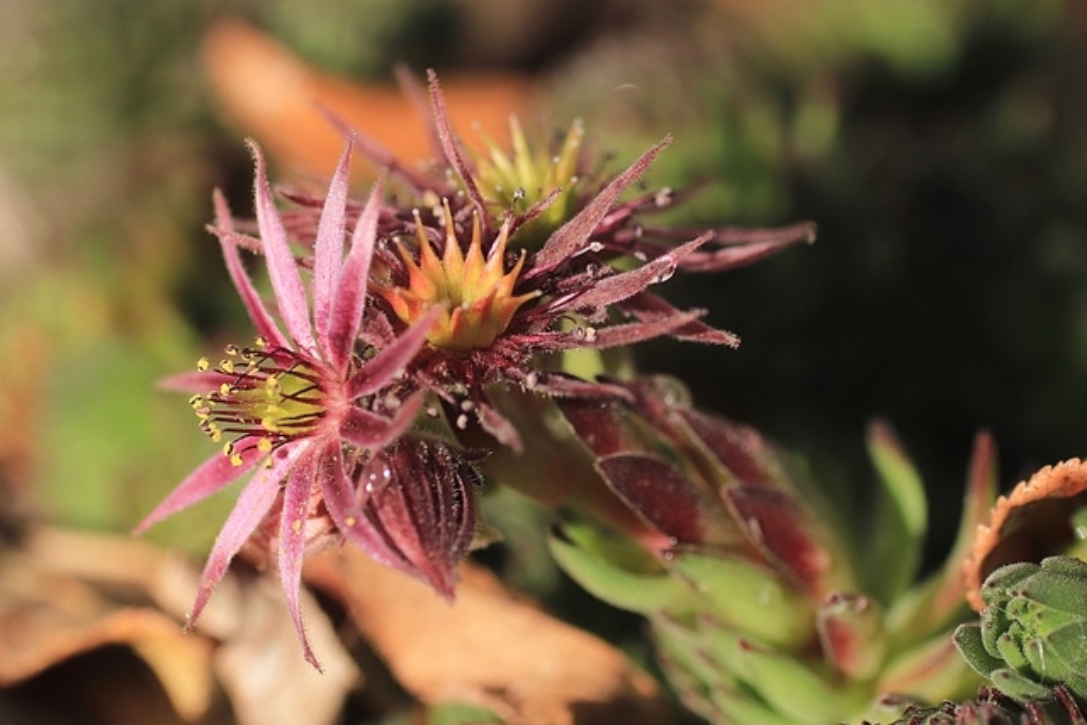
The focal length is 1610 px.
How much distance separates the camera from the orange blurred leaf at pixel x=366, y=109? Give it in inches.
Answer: 6.1 inches from the camera.
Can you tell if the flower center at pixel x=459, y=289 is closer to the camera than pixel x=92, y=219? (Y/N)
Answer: Y.
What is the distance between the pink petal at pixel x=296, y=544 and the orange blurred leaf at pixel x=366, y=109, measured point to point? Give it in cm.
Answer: I get 9.2 centimetres.
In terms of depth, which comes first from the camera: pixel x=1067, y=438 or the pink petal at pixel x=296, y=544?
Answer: Looks like the pink petal at pixel x=296, y=544.
